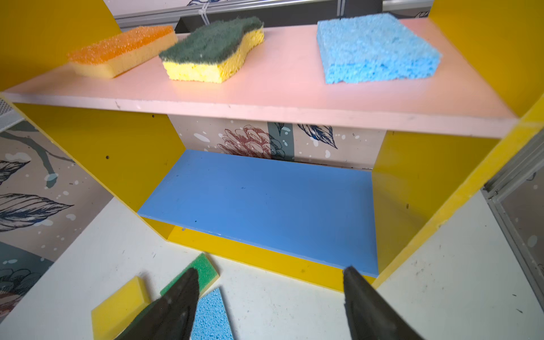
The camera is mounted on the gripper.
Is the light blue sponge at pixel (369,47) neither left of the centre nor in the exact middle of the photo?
Yes
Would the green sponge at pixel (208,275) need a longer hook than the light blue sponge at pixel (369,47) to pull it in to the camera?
Yes
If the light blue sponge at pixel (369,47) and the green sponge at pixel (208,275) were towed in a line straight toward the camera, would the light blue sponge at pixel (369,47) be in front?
Yes
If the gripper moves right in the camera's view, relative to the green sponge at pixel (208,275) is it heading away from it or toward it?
Away from it
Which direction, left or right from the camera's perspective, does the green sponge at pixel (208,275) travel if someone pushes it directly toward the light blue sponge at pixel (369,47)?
Right
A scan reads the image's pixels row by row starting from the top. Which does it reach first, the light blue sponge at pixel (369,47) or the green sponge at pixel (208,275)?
The light blue sponge
